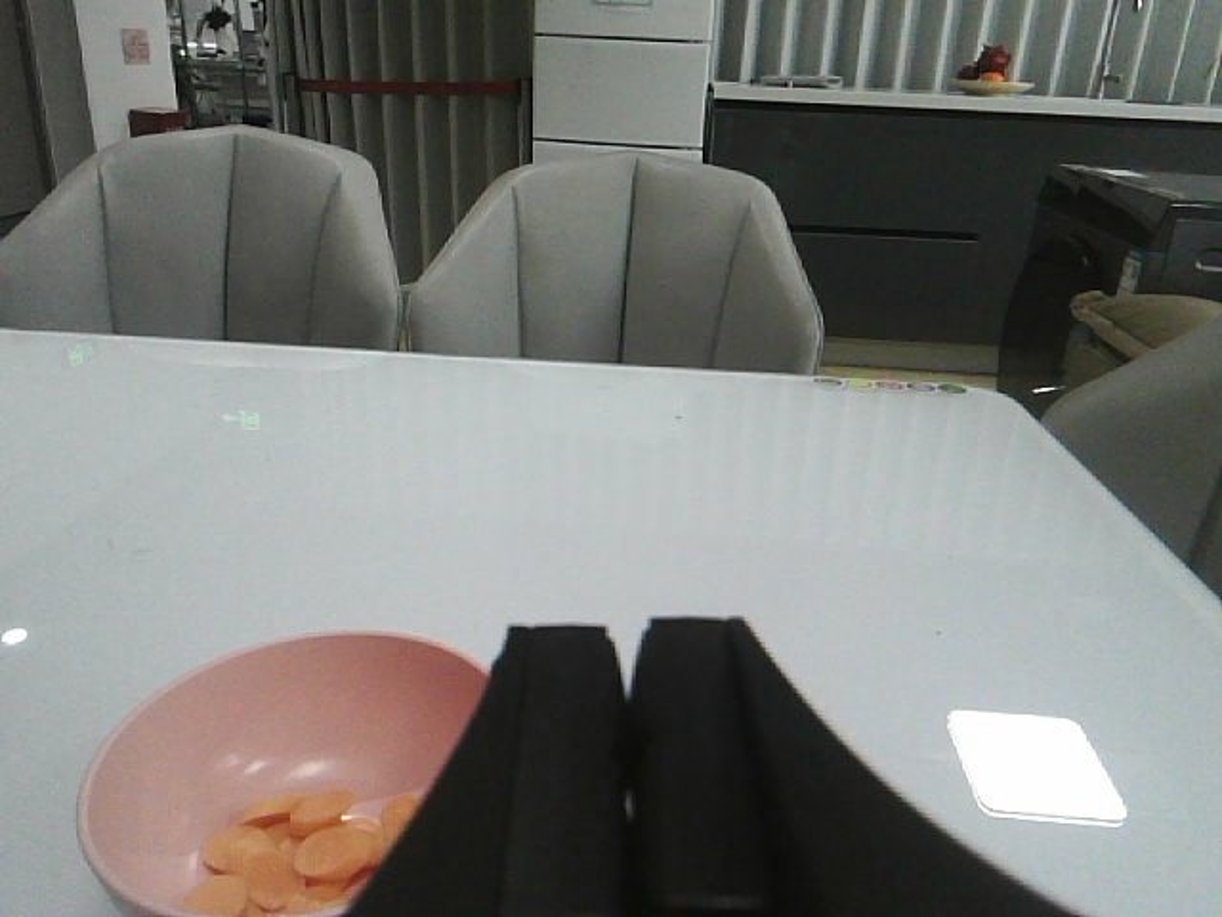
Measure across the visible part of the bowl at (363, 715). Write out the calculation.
True span: about 13.3 cm
Edges: (82, 848), (457, 654)
Span in pixels = sqrt((457 - 82)^2 + (848 - 654)^2) = 422 px
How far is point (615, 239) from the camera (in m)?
1.196
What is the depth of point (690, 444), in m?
0.726
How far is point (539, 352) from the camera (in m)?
1.185
